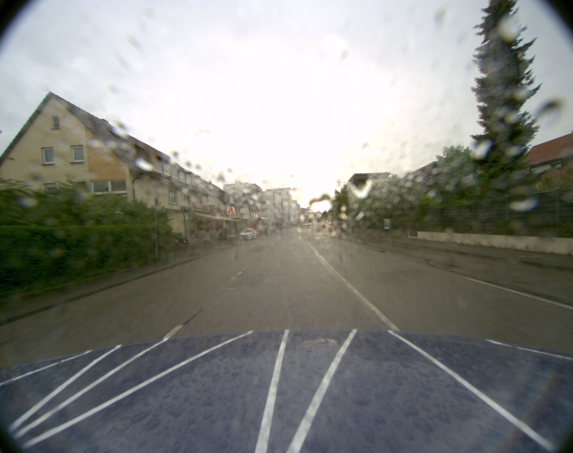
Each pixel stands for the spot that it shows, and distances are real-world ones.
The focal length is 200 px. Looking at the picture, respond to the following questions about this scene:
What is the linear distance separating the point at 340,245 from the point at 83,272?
47.8 ft

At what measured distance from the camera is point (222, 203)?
111 ft

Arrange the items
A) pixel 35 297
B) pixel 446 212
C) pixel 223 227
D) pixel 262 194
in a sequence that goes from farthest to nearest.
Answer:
pixel 262 194
pixel 223 227
pixel 446 212
pixel 35 297

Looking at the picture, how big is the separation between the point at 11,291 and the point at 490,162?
21966 millimetres

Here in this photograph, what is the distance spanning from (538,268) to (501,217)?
16.3 ft

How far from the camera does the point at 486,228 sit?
10.3 metres

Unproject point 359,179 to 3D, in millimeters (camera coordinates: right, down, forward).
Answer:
(24620, -16969, 69188)

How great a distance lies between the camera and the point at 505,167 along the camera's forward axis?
1175 centimetres

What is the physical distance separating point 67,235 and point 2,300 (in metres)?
1.90

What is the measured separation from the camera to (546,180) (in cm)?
1251

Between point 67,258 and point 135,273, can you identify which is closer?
point 67,258

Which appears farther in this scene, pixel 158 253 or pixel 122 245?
pixel 158 253

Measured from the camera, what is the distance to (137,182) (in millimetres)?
15318

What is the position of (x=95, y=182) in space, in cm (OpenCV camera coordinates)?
(-1412, -338, 1477)

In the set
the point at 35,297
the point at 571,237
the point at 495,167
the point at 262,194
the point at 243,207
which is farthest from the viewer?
the point at 262,194

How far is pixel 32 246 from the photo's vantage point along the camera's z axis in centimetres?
510

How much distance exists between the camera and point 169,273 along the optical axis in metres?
7.95

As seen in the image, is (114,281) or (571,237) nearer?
(114,281)

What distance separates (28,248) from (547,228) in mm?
16898

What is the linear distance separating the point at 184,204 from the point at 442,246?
22.8 metres

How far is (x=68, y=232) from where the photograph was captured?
19.8ft

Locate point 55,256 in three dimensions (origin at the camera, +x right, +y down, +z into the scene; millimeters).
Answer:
(-6412, 780, 5560)

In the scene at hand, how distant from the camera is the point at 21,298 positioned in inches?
198
